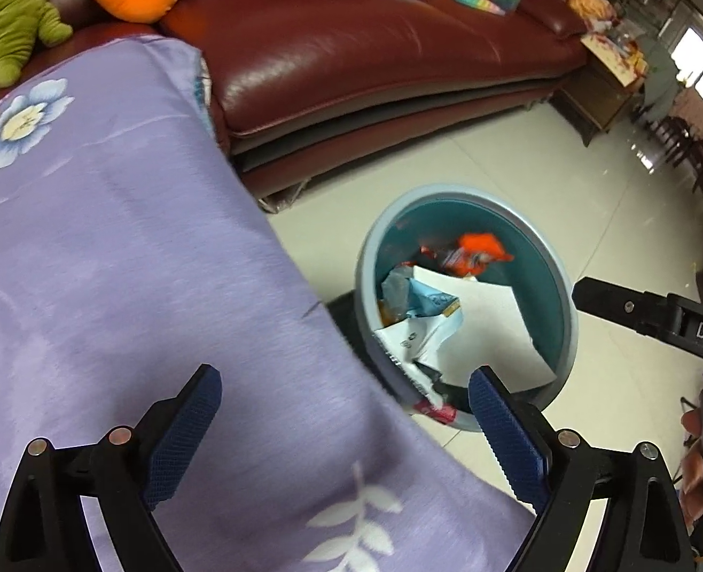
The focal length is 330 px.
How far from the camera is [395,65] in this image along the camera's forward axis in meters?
0.480

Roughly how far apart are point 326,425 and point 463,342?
178mm

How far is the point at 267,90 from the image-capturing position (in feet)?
1.270

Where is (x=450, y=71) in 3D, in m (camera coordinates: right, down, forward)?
(0.214, -0.454, 0.566)

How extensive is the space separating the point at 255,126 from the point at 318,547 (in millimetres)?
466

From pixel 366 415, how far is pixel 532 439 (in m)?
0.096

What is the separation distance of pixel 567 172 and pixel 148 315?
61.16 inches

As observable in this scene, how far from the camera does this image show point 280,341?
0.156 metres

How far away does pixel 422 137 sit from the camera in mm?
982

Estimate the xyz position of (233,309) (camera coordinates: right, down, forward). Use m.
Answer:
(-0.059, 0.012, 0.156)

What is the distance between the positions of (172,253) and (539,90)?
1474 mm

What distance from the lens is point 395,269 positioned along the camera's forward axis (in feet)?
1.068

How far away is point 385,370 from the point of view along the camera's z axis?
0.228 m

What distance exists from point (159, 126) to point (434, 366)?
0.872 ft

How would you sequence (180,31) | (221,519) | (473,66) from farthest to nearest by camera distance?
(473,66) > (180,31) > (221,519)

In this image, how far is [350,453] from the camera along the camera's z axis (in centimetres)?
14.2

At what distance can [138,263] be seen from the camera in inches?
5.98

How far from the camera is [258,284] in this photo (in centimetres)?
16.6

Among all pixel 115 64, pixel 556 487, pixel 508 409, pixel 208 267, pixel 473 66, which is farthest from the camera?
pixel 473 66

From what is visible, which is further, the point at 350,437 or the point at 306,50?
the point at 306,50

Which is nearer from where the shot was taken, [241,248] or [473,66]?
[241,248]

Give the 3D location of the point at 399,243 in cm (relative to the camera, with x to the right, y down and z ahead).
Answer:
(4.7, -4.1, 31.3)
